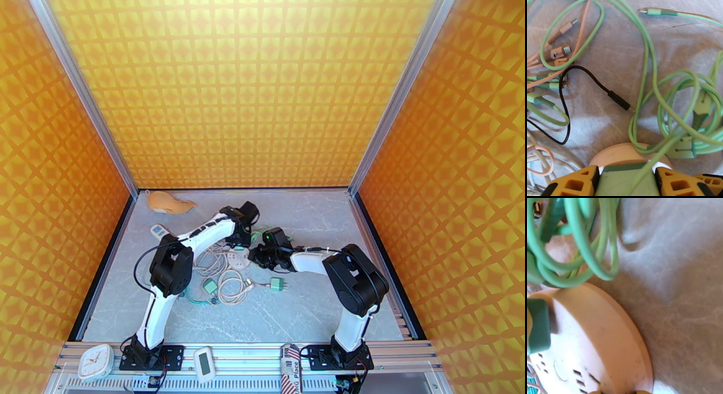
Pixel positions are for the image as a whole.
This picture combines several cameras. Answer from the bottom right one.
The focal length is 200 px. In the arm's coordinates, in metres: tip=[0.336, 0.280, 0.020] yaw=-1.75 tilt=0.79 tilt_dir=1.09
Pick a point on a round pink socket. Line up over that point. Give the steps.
Round pink socket: pixel (603, 345)
Going straight down, the gripper lands at: (623, 391)
Gap right in the image ≈ -0.007 m
Gap up in the image ≈ 0.026 m
Image right, in the arm's axes = (cos(yaw), sin(yaw)) = (cos(-1.75), sin(-1.75)) = (-0.178, -0.984)
Image up, in the arm's axes = (-sin(yaw), cos(yaw)) = (0.984, -0.178)
Move = gap right × image right + gap up × image up = -0.007 × (-0.178, -0.984) + 0.026 × (0.984, -0.178) = (0.027, 0.002) m
Target = tip + move = (0.336, 0.280) + (0.027, 0.002) = (0.363, 0.282) m
Distance to move = √(0.027² + 0.002²) = 0.027 m
Lined up before moving (within 0.02 m)? 0.027 ≥ 0.02, so no
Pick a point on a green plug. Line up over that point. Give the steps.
Green plug: pixel (539, 327)
Going straight down, the gripper lands at: (623, 391)
Gap right in the image ≈ -0.037 m
Gap up in the image ≈ 0.030 m
Image right, in the arm's axes = (cos(yaw), sin(yaw)) = (cos(-1.75), sin(-1.75)) = (-0.178, -0.984)
Image up, in the arm's axes = (-sin(yaw), cos(yaw)) = (0.984, -0.178)
Move = gap right × image right + gap up × image up = -0.037 × (-0.178, -0.984) + 0.030 × (0.984, -0.178) = (0.036, 0.031) m
Target = tip + move = (0.336, 0.280) + (0.036, 0.031) = (0.372, 0.311) m
Distance to move = √(0.036² + 0.031²) = 0.048 m
Lined up before moving (within 0.02 m)? 0.048 ≥ 0.02, so no
